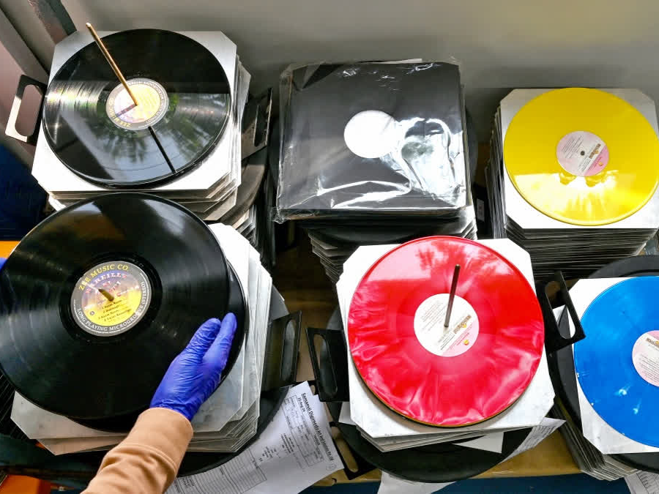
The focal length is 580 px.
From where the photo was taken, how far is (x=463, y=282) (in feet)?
3.51

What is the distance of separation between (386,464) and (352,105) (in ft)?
2.55

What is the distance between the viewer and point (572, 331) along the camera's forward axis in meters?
1.19

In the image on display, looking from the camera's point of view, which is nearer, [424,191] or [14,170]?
[424,191]

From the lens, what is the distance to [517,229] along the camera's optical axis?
1337 mm

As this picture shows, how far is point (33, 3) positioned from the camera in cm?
126

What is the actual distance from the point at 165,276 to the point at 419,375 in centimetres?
48

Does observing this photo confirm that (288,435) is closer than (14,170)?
Yes

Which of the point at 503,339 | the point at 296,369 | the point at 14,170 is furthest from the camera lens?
the point at 14,170

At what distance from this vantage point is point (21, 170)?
1.67 meters

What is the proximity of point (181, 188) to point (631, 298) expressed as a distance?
3.16 feet

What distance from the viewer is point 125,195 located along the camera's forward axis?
1063mm

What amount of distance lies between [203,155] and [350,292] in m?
0.40

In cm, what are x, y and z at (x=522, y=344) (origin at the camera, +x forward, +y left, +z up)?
(102, -34, -17)

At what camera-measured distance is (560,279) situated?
3.57 feet

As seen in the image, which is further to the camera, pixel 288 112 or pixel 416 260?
pixel 288 112

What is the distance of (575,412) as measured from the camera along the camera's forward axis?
115cm

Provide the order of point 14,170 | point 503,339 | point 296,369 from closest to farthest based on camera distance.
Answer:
point 503,339 < point 296,369 < point 14,170

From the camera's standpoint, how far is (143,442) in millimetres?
919

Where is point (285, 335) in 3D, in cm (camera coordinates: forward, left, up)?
(123, 9, -19)

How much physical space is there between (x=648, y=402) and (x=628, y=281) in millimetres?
250

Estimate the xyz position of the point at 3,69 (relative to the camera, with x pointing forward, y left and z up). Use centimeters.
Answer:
(142, 79, 43)

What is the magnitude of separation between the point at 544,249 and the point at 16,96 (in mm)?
1268
